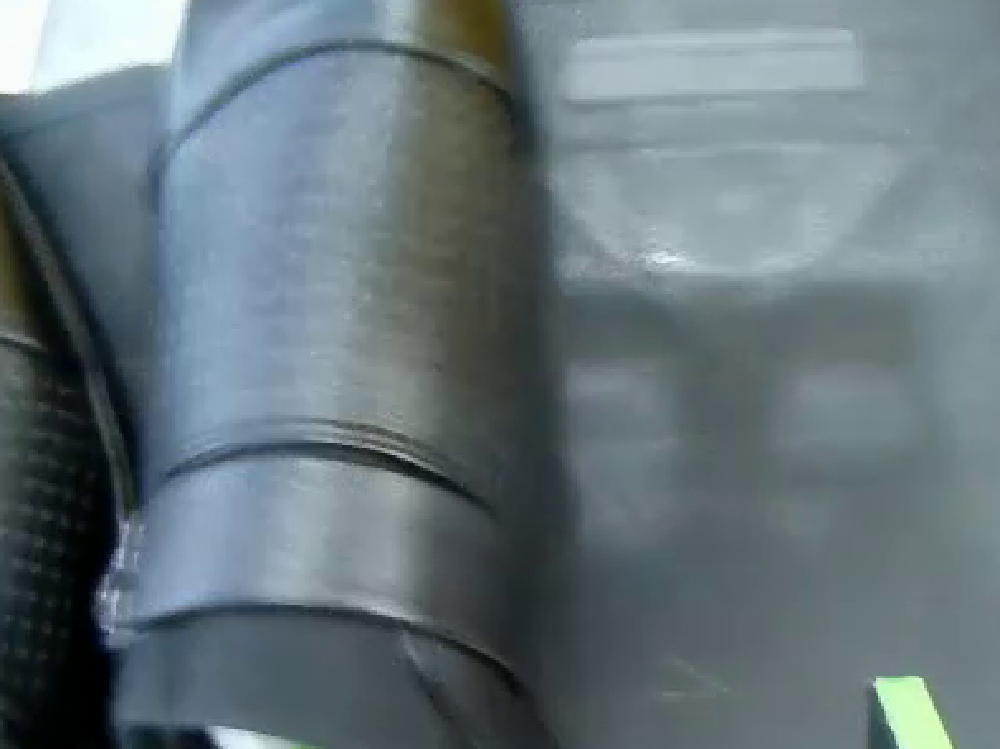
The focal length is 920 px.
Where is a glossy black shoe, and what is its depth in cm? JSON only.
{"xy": [322, 585], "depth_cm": 12.6}
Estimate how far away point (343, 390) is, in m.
0.139
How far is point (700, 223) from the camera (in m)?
0.193
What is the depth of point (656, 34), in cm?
18.4
